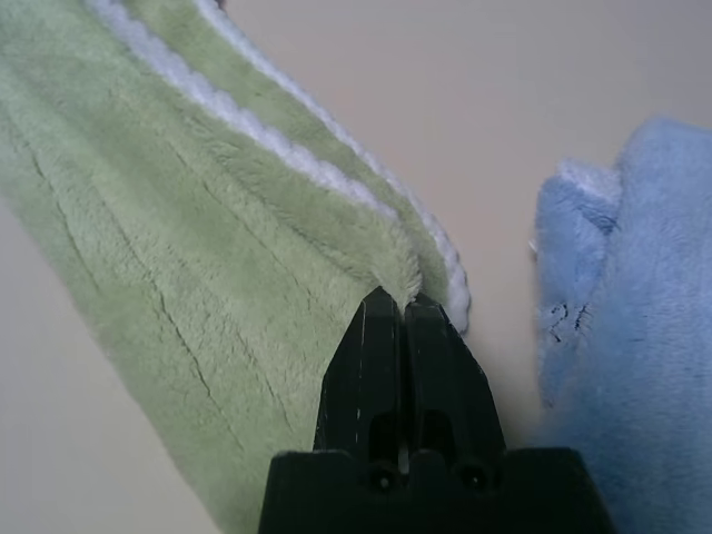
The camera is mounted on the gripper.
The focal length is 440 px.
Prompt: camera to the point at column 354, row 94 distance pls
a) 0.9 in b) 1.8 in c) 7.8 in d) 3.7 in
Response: c)

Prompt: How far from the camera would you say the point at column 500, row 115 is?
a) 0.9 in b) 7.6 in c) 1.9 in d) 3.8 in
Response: b)

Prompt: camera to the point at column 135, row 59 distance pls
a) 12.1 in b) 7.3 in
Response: b)

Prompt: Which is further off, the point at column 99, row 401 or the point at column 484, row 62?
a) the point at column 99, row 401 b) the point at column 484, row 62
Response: b)

